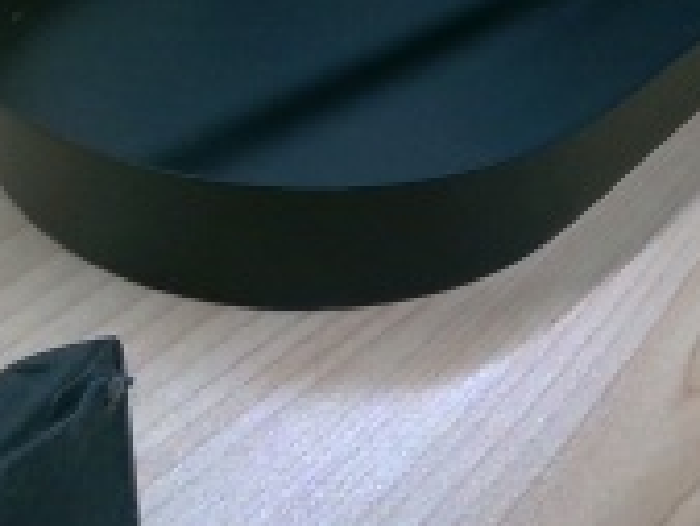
What's the camera-distance offset of point 374,176 beyond point 209,478? In centimetres, please. No need to be exact. Tell me briefly.
The range offset of point 374,176 beyond point 209,478 is 5 centimeters.
Does point 39,445 or point 242,436 sit farther from the camera? Tell me briefly.
Given point 39,445 and point 242,436, the farther one from the lens is point 242,436.
What is the distance between the camera and point 470,507? In centimetres, please. No need to be exact. Tell me briefly.
The camera sees point 470,507 at a depth of 14 centimeters.
depth of point 577,457
In centimetres, please. No need to be exact. Tell me briefly.
In this image, the depth of point 577,457 is roughly 15 centimeters.
